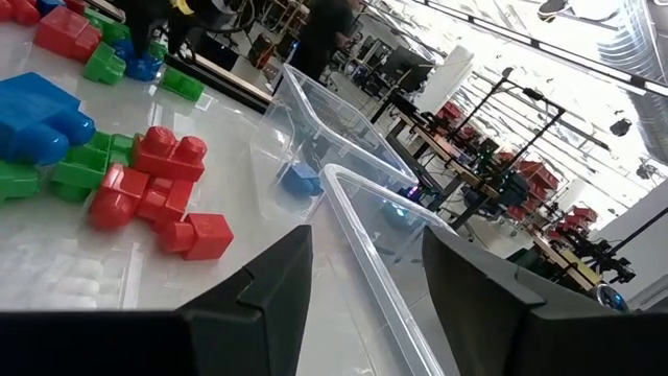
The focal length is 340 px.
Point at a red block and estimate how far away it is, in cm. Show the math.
Pixel: (168, 158)
Endpoints: (166, 177), (172, 132)
Span in pixels = √((172 - 166)² + (177 - 132)²) = 45 px
Physical span ≈ 4.4 cm
Distance from the camera = focal length · physical span / span in pixels = 340 · 4.4 / 45 = 33.2 cm
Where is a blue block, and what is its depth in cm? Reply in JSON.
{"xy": [45, 125], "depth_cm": 24.2}
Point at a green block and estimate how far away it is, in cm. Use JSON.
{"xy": [177, 81], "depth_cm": 56.7}
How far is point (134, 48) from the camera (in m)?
0.492
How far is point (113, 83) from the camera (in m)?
0.445
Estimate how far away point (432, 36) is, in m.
5.064
